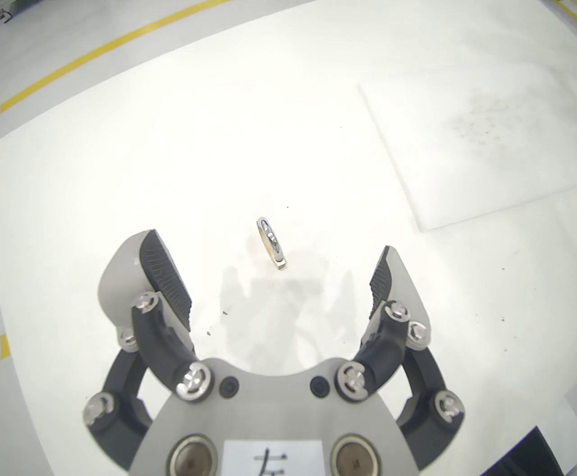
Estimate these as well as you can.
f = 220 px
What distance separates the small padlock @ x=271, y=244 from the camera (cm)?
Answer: 16.4 centimeters.
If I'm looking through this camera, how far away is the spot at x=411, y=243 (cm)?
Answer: 22.0 centimeters.
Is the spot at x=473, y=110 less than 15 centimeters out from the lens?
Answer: No.
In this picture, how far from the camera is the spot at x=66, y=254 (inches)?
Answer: 8.8 inches.
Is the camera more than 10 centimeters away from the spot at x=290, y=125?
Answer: Yes.
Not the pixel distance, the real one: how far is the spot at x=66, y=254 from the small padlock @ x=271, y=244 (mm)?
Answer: 235 millimeters.
